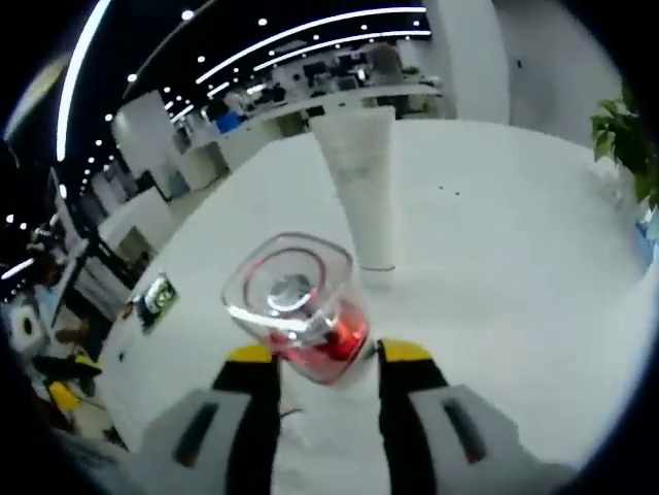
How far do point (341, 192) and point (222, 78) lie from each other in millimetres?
6344

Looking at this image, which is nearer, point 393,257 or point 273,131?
point 393,257

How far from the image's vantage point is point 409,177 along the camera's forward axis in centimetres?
39.4

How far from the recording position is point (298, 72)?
13.667 feet

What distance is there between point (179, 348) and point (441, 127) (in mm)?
914

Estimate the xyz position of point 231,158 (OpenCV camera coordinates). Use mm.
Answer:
(-1320, -1170, 2502)

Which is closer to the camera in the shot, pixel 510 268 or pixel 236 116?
pixel 510 268

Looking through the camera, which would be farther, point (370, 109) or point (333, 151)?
point (333, 151)

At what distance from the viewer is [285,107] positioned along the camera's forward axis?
245.8cm

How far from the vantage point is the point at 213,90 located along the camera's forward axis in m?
3.94

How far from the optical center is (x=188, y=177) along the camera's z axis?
2.96 m

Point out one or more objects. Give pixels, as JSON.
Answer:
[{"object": "red-capped bottle", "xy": [304, 315]}]

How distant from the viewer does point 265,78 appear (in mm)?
4307

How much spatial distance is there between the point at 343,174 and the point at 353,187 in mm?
12

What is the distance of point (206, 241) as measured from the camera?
421mm

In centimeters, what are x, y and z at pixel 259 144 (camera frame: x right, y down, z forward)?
(-83.8, -121.0, 229.2)

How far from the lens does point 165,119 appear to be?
2.90 m

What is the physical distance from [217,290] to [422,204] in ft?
1.17
